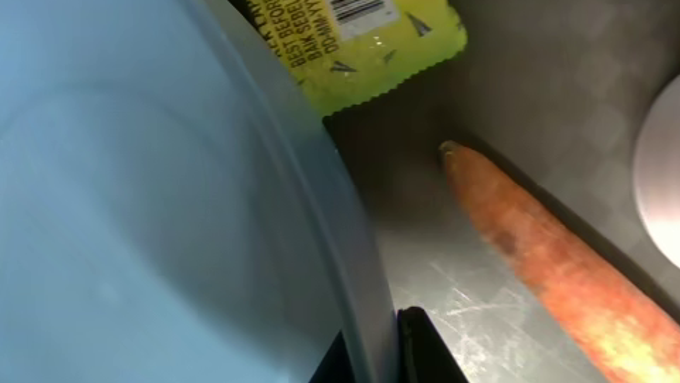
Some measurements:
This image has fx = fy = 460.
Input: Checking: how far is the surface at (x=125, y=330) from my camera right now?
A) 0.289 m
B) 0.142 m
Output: B
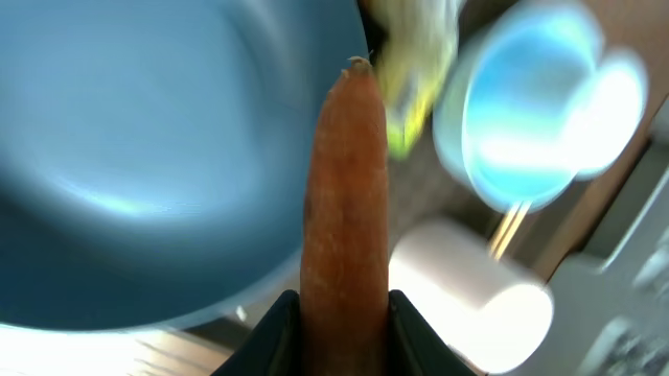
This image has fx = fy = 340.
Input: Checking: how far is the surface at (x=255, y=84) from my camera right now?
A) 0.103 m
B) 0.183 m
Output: B
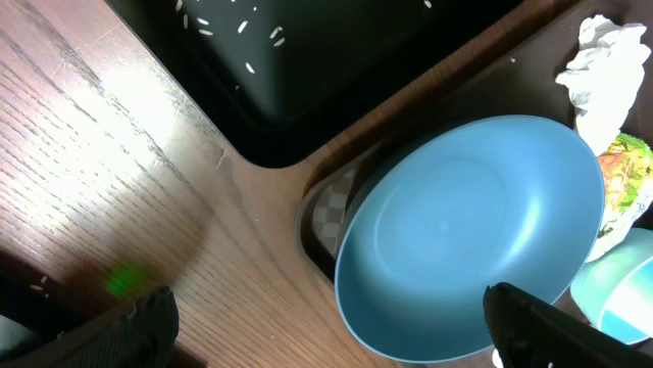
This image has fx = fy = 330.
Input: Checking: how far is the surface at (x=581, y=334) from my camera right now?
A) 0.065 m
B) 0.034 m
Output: A
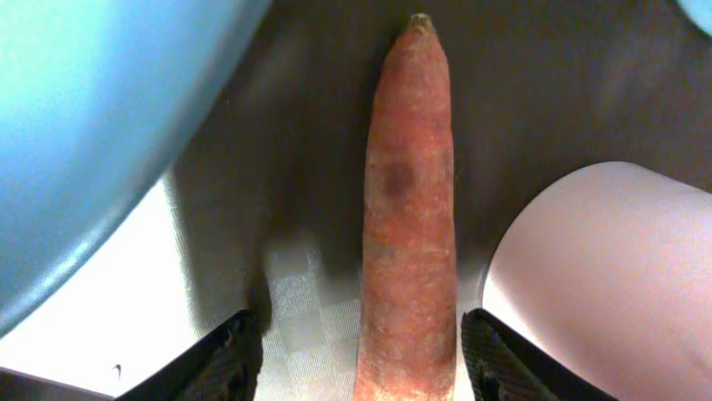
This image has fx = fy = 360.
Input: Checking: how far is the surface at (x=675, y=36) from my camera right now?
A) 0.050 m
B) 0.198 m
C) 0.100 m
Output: C
